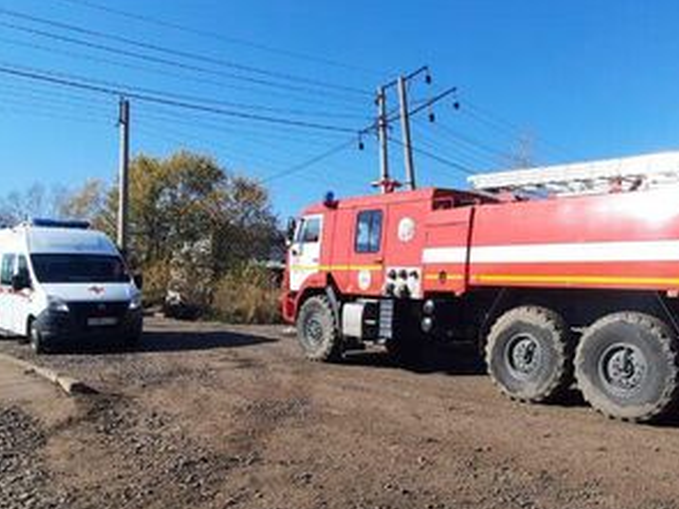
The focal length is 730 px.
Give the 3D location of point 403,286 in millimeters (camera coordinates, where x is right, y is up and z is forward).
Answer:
(1003, -495, 11027)

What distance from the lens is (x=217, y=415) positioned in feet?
26.5

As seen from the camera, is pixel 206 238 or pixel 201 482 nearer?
pixel 201 482

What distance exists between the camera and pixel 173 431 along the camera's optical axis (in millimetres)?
7305

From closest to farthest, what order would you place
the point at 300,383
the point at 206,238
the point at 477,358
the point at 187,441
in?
1. the point at 187,441
2. the point at 300,383
3. the point at 477,358
4. the point at 206,238

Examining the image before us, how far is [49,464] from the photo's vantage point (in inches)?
242

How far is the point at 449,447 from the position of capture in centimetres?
650

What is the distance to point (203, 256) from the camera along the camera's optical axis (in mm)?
29467

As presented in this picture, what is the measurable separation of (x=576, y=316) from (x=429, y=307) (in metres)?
2.53

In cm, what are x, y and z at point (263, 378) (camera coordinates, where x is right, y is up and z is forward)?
(-108, -182, 1082)

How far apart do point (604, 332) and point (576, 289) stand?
2.31 feet

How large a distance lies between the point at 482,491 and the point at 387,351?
834 centimetres

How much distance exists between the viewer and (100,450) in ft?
21.7

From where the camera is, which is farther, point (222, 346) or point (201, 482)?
point (222, 346)

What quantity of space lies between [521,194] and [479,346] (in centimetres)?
223

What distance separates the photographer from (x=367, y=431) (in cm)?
721

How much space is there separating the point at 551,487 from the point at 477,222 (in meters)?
5.00

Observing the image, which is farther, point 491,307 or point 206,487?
point 491,307

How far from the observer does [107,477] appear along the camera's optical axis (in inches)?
224

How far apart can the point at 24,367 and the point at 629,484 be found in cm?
940

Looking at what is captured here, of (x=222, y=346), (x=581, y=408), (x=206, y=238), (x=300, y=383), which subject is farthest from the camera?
(x=206, y=238)

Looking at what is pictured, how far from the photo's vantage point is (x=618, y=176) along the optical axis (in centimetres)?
840

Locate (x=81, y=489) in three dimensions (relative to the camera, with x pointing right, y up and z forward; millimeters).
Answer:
(-1818, -1681, 5405)
